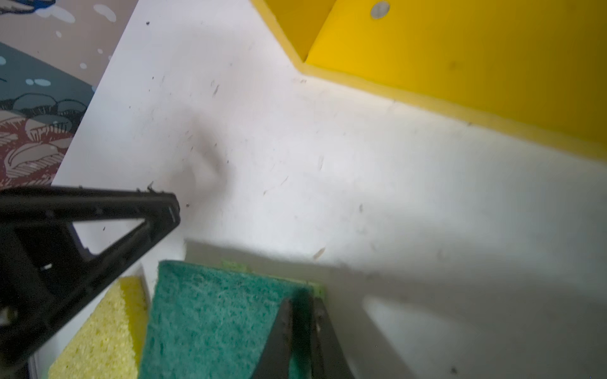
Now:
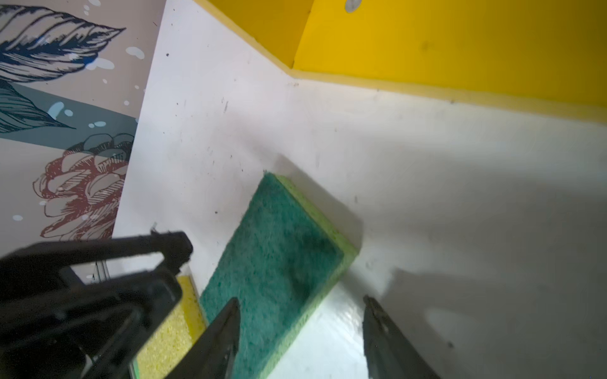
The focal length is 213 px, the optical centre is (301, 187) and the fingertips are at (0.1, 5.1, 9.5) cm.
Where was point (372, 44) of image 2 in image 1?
[396, 54]
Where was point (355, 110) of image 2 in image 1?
[367, 117]
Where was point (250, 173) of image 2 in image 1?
[238, 166]
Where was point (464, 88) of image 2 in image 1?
[489, 112]
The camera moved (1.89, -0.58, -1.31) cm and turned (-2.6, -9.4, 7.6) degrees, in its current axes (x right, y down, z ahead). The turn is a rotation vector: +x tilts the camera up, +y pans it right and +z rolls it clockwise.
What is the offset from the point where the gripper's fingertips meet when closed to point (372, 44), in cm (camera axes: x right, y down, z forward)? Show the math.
Same point in image 1: (396, 54)
Lens distortion: small
With the camera's turn undone = (396, 54) rotated by (2.6, 9.4, -7.6) degrees = (423, 12)
Parallax in x = 423 - 372 = 51 px
Pixels from centre = 423 - 301 = 122 px
Depth = (focal length * move right - pixels from centre * move ahead) / parallax = (213 * 1.89 - 122 * (-1.31)) / 51 = (402.57 - (-159.82)) / 51 = 562.39 / 51 = 11.0 cm
Right of the camera ~ 3.6 cm
Down from the camera ~ -6.9 cm
Offset = (right, down, depth) - fingertips = (3.6, -6.9, 11.0) - (0.1, 5.1, 9.5) = (3.5, -12.0, 1.5) cm
Between the fingers? no
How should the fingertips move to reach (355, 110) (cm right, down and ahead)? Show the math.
Same point in image 1: (367, 117)
Lens distortion: small
With the camera's turn undone = (367, 117) rotated by (2.6, 9.4, -7.6) degrees = (398, 90)
Parallax in x = 398 - 355 = 43 px
Pixels from centre = 398 - 301 = 97 px
Depth = (focal length * move right - pixels from centre * move ahead) / parallax = (213 * 1.89 - 97 * (-1.31)) / 43 = (402.57 - (-127.07)) / 43 = 529.64 / 43 = 12.3 cm
Right of the camera ~ 3.1 cm
Down from the camera ~ -4.2 cm
Offset = (right, down, depth) - fingertips = (3.1, -4.2, 12.3) - (0.1, 5.1, 9.5) = (3.0, -9.3, 2.8) cm
Between the fingers? no
